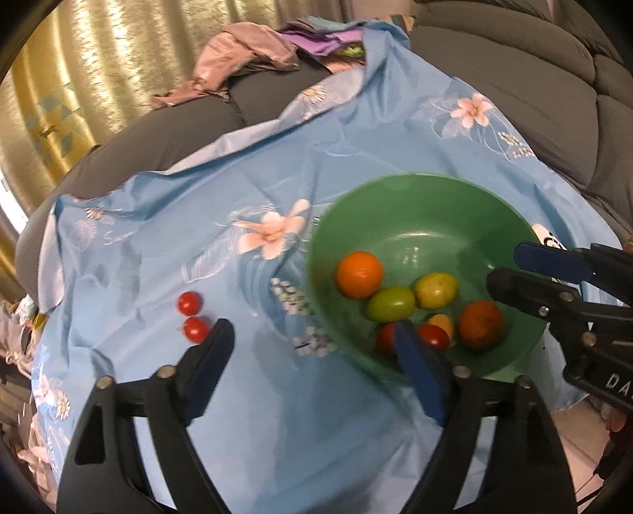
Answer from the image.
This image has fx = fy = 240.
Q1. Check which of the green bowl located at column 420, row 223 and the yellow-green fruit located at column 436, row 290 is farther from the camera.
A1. The green bowl, I'd say.

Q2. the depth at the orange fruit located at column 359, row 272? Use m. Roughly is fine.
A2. Roughly 0.21 m from the viewpoint.

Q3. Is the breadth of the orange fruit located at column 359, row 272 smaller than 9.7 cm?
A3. Yes

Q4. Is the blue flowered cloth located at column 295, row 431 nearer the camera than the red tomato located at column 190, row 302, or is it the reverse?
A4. Should be the blue flowered cloth.

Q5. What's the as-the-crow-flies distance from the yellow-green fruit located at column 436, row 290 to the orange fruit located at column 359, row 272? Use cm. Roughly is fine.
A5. roughly 7 cm

